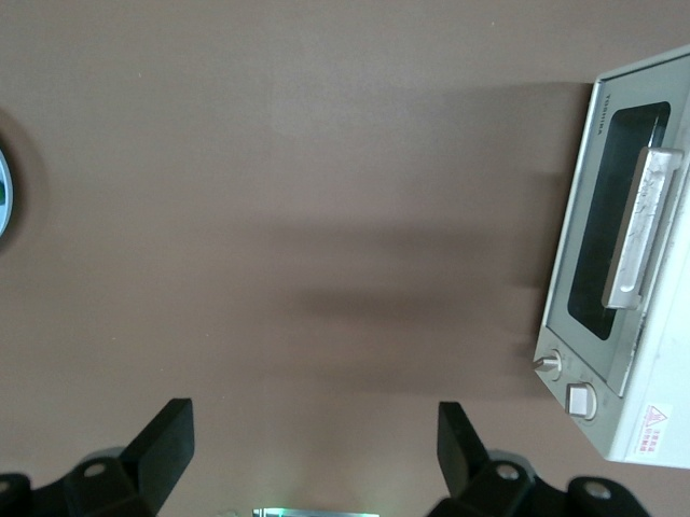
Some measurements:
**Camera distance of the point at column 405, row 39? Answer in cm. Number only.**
48.0

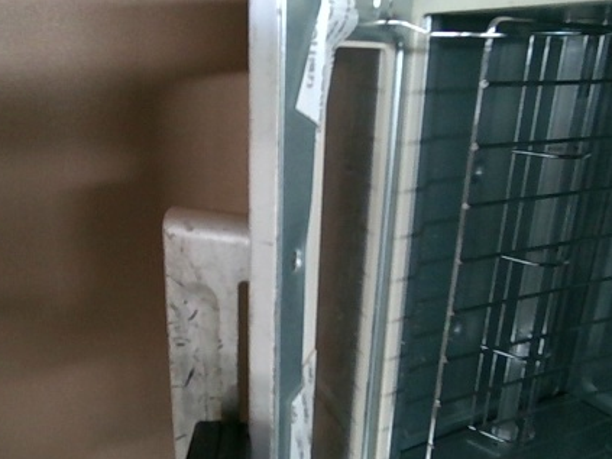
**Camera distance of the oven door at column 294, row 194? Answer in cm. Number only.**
12.9

